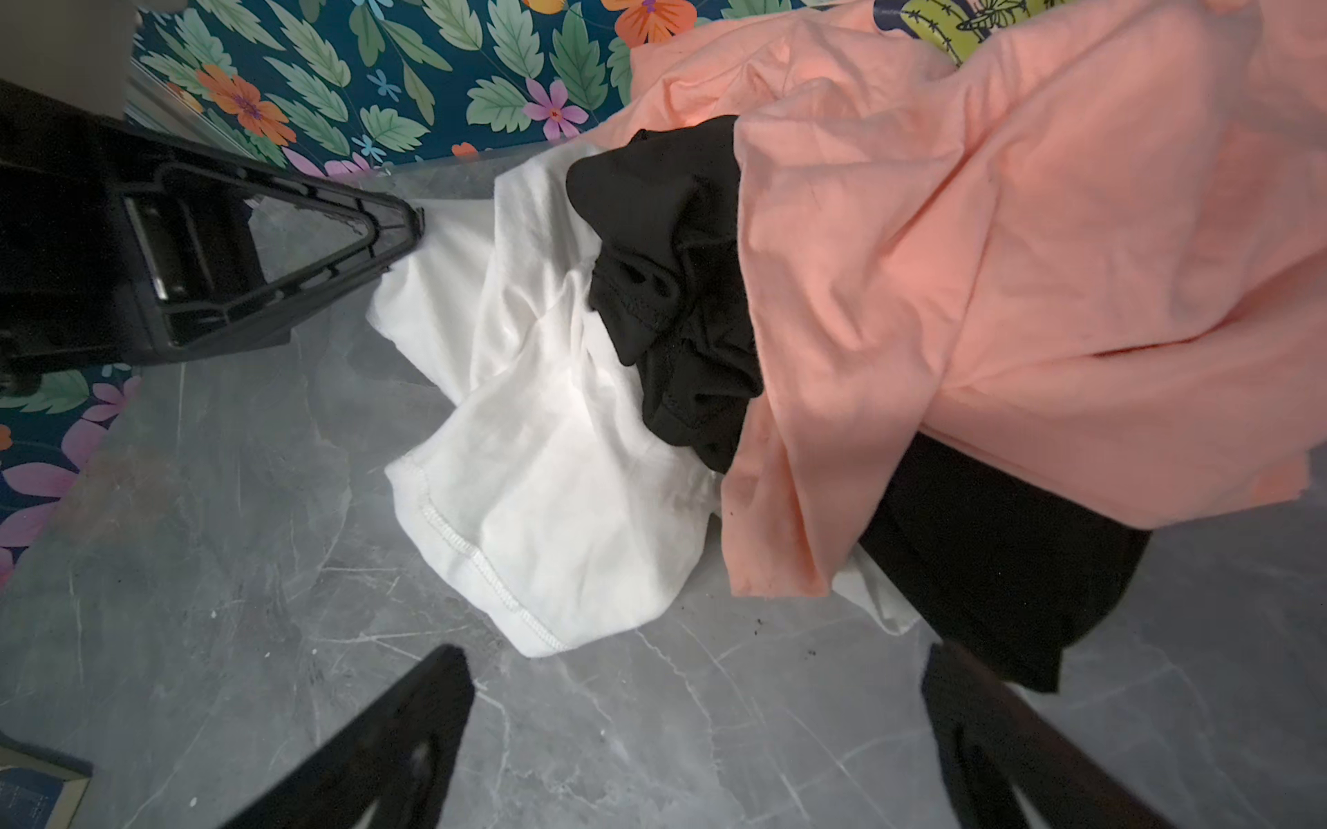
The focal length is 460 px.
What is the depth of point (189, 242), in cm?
14.7
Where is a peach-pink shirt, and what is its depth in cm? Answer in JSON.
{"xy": [1005, 252], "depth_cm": 16.4}
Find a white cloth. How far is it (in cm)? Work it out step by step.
Pixel: (547, 467)
Endpoints: (450, 201), (607, 636)
Apparent size = √((607 − 450)² + (636 − 201)²) = 462 px
Physical size ≈ 18.4 cm
Depth = focal length × physical size / apparent size = 460 × 18.4 / 462 = 18.3 cm
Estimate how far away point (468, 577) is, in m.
0.200
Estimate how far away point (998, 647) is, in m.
0.150
